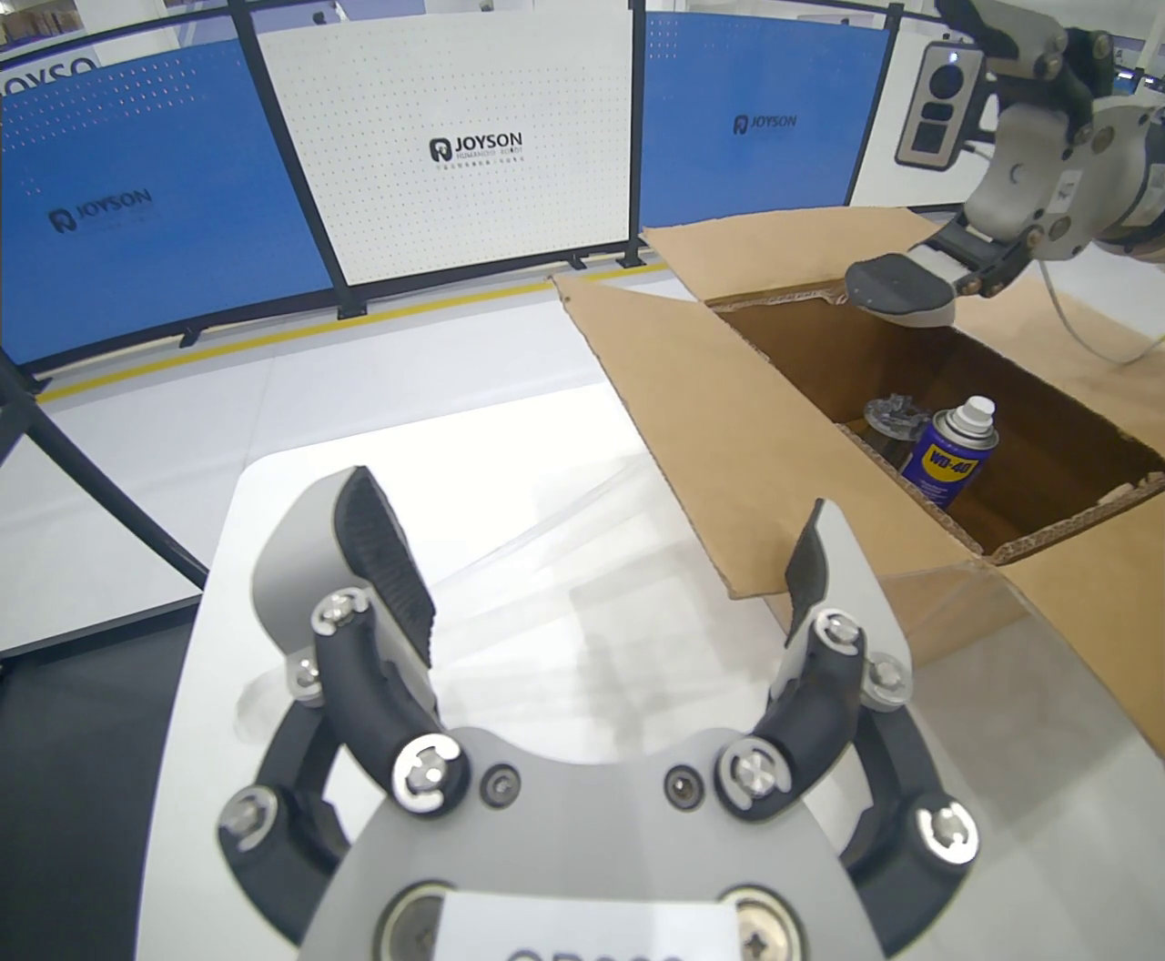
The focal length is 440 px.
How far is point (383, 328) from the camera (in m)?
2.002
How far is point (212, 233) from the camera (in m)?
1.698
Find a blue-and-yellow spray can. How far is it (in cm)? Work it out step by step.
Position in the image: (950, 453)
Edge pixels: (927, 424), (981, 466)
Span in the image = sqrt((981 - 927)^2 + (466 - 424)^2) = 68 px
Real span: about 4.6 cm
Depth = focal length * real span / span in the image = 440 * 4.6 / 68 = 29.8 cm
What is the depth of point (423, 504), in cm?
40.0
